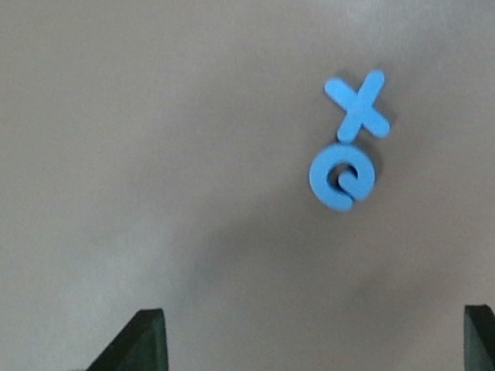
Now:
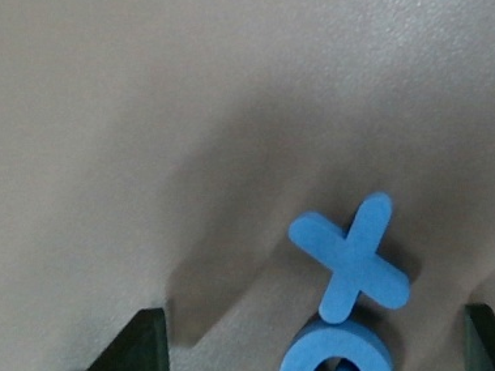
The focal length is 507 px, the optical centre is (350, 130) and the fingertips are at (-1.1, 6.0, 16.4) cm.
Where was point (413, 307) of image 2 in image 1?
[391, 143]
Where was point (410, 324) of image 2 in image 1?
[388, 152]
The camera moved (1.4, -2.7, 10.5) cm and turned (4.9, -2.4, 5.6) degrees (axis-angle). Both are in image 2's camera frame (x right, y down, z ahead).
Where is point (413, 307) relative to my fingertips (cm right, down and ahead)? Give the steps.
Same point in image 1: (391, 143)
Lens distortion: small
Corrected for the turn = (391, 143) rotated by (-4.9, 2.4, -5.6) degrees = (416, 182)
Disparity in y = 182 − 307 = -125 px
Pixels from centre = 182 − 130 = 52 px
Depth = (focal length × move down − pixels from centre × move ahead) / disparity = (507 × (-2.7) − 52 × 10.5) / (-125) = (-1368.9 − 546) / (-125) = -1914.9 / (-125) = 15.3 cm
Right of the camera = (x − centre x) × depth / focal length = (413 − 350) × 15.3 / 507 = 1.9 cm
Down from the camera = (y − centre y) × depth / focal length = (307 − 130) × 15.3 / 507 = 5.3 cm
From the fingertips = (right, down, depth) − fingertips = (1.9, 5.3, 15.3) − (-1.1, 6.0, 16.4) = (3.0, -0.7, -1.1) cm
If I closed now, would that point be between the fingertips? maybe
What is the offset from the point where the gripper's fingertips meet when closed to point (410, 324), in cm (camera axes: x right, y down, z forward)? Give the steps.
Same point in image 1: (388, 152)
Lens distortion: small
Corrected for the turn = (388, 152) rotated by (-4.9, 2.4, -5.6) degrees = (414, 191)
Disparity in y = 191 − 324 = -133 px
Pixels from centre = 191 − 130 = 61 px
Depth = (focal length × move down − pixels from centre × move ahead) / disparity = (507 × (-2.7) − 61 × 10.5) / (-133) = (-1368.9 − 640.5) / (-133) = -2009.4 / (-133) = 15.1 cm
Right of the camera = (x − centre x) × depth / focal length = (410 − 350) × 15.1 / 507 = 1.8 cm
Down from the camera = (y − centre y) × depth / focal length = (324 − 130) × 15.1 / 507 = 5.8 cm
From the fingertips = (right, down, depth) − fingertips = (1.8, 5.8, 15.1) − (-1.1, 6.0, 16.4) = (2.9, -0.2, -1.3) cm
If I closed now, would that point be between the fingertips? maybe
